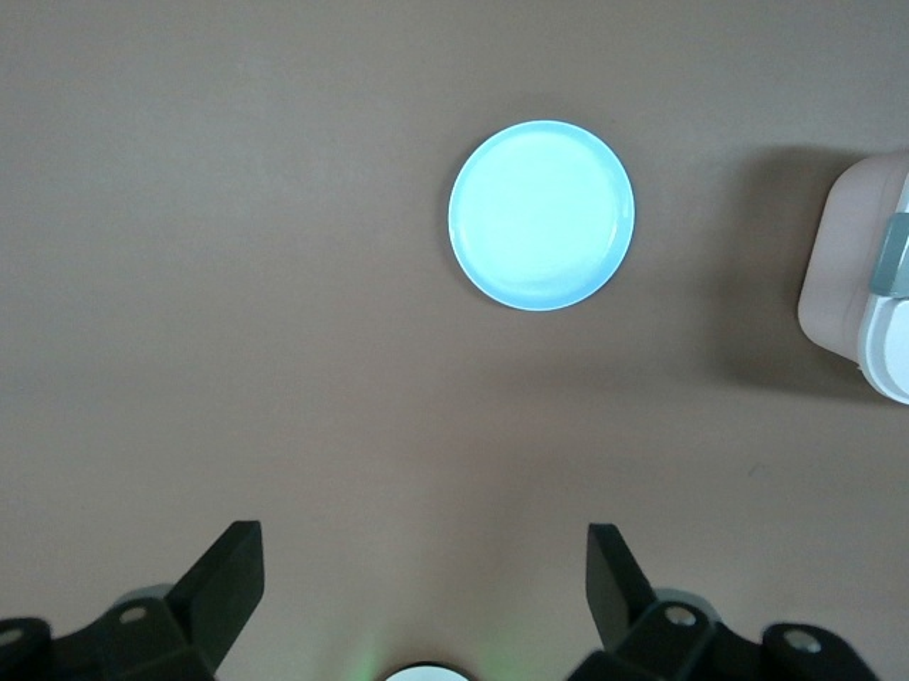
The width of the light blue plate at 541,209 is 7.3 in.
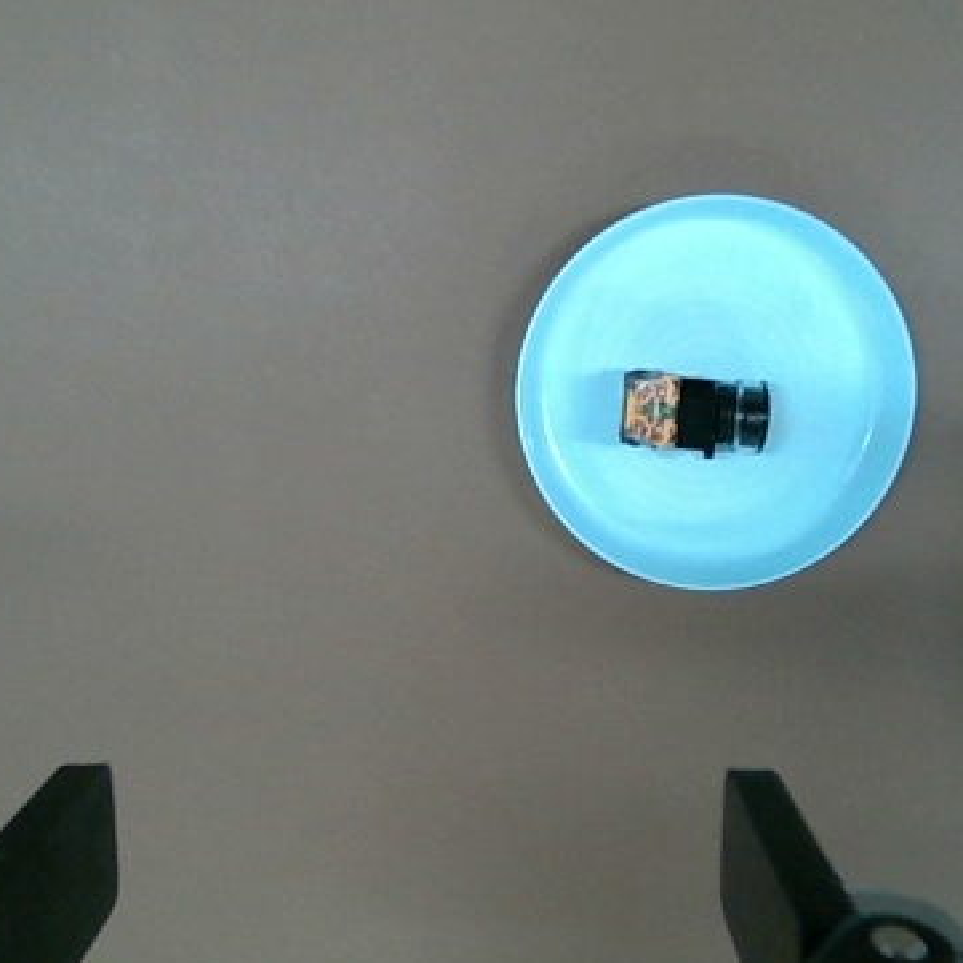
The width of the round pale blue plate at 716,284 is 7.3 in.
